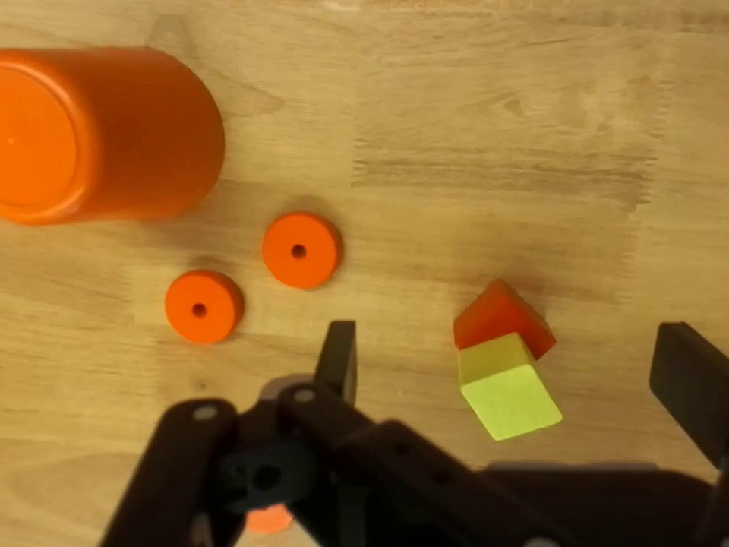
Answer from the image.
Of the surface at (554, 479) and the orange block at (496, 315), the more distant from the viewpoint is the orange block at (496, 315).
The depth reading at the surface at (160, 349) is 29.7 cm.
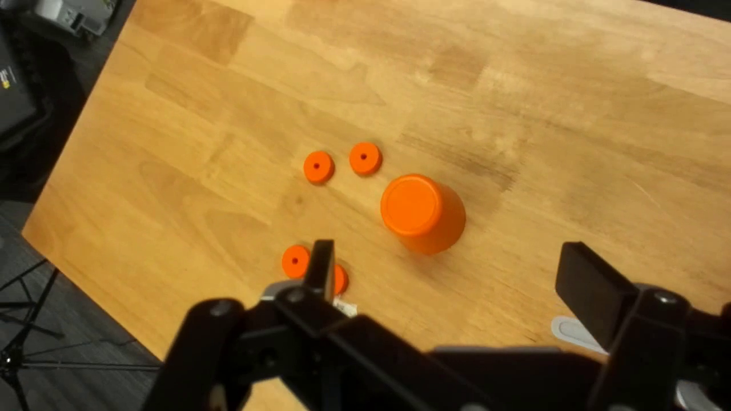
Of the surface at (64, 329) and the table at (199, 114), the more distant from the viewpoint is the surface at (64, 329).
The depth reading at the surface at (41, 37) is 165.4 cm.
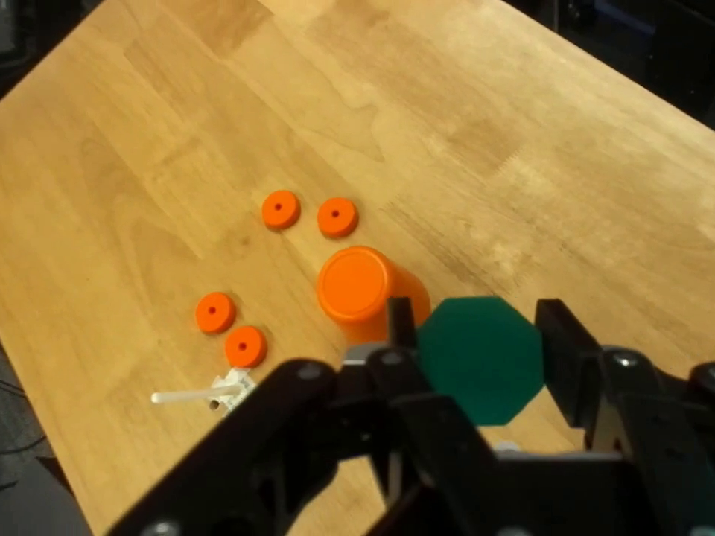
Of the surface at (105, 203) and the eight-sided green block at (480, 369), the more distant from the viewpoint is the surface at (105, 203).
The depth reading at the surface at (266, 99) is 56.7 cm.
